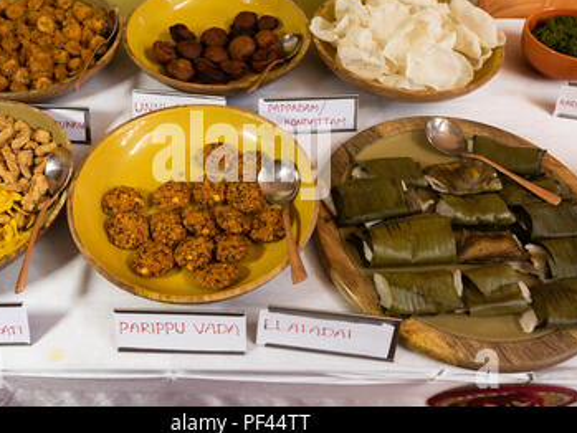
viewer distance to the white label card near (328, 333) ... 74.5 cm
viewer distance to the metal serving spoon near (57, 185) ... 84.4 cm
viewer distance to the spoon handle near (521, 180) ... 85.7 cm
